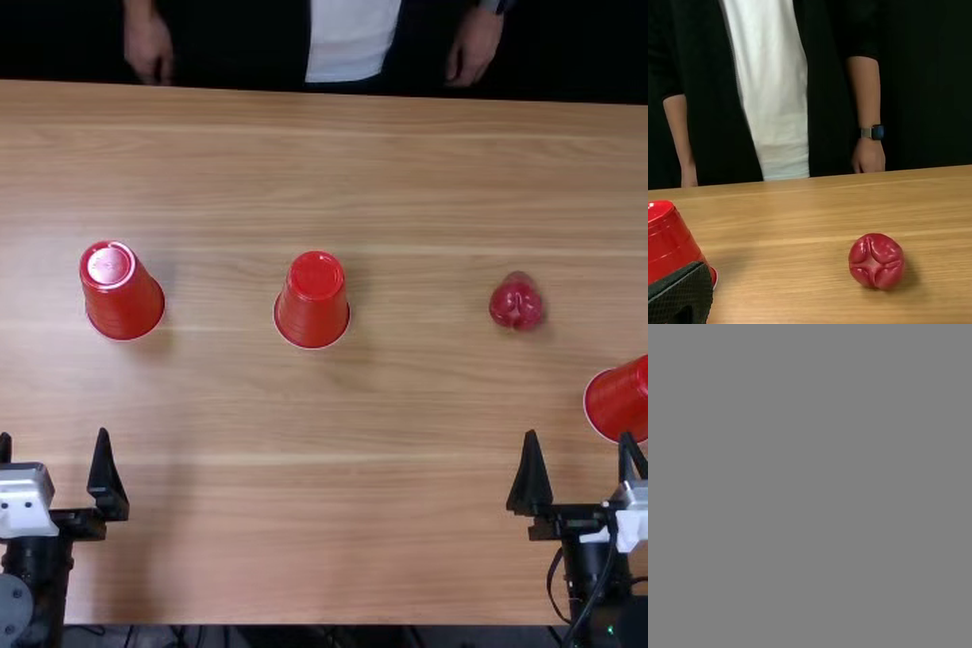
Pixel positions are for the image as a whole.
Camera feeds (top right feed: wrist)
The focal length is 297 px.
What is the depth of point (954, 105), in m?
0.842
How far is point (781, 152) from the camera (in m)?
0.680
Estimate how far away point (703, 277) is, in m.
0.091
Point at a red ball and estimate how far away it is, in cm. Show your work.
Location: (877, 262)
Opposite edges: (876, 233), (876, 289)
Apparent size = 289 - 233 = 56 px
Actual size ≈ 6.0 cm
Distance from the camera = focal length · actual size / apparent size = 297 · 6.0 / 56 = 31.8 cm
